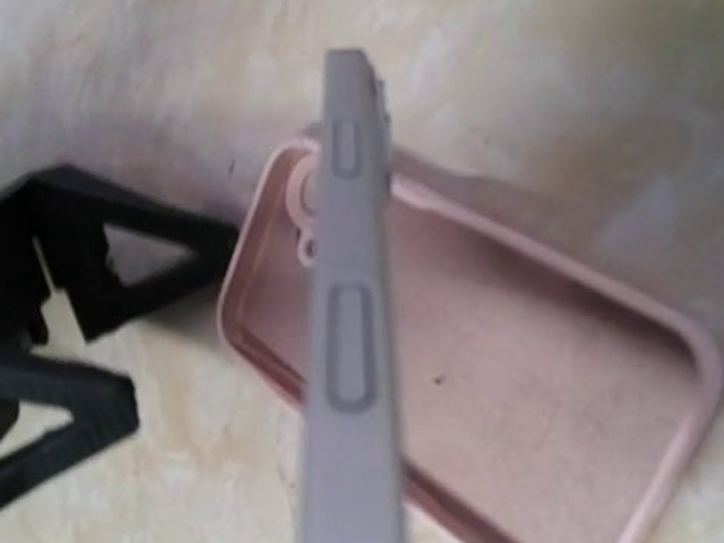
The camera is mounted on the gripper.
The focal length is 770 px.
the surface at (510, 109) distance from lens	202 mm
the surface at (569, 247)–the surface at (195, 21) distance	193 mm
Euclidean the surface at (174, 522)–the surface at (343, 319)	226 mm
measured distance the surface at (437, 366) to the surface at (510, 109)	72 mm
less depth (the surface at (195, 21) vs the surface at (623, 44))	The surface at (623, 44)
the surface at (343, 319) z-depth	78 mm
the surface at (569, 247) camera depth	187 mm
